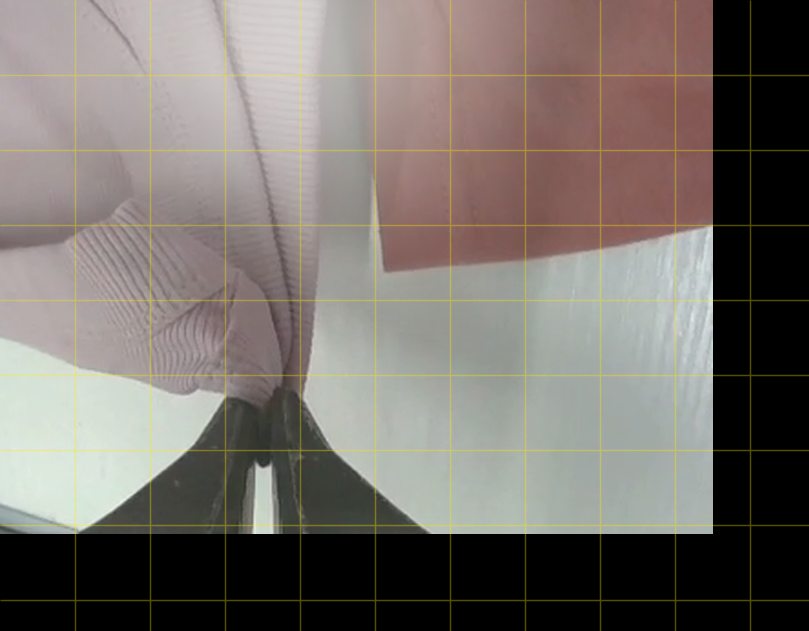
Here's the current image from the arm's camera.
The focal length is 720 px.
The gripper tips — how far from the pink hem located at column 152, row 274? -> approximately 3.7 cm
